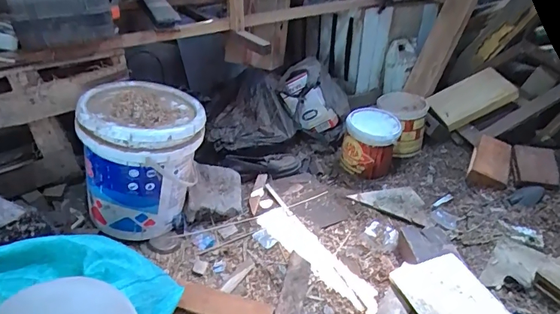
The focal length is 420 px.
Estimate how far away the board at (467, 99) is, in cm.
161.9
